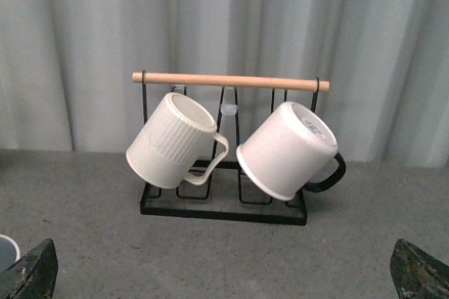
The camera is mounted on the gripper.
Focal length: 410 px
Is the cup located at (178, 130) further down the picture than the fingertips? No.
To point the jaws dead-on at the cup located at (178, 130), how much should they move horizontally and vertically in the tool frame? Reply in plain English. In the tool frame, pointing the fingers straight at the cup located at (178, 130) calls for a shift of 14 mm left and 140 mm down.
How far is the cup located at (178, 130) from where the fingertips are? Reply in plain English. From the fingertips, the distance to the cup located at (178, 130) comes to 378 mm.
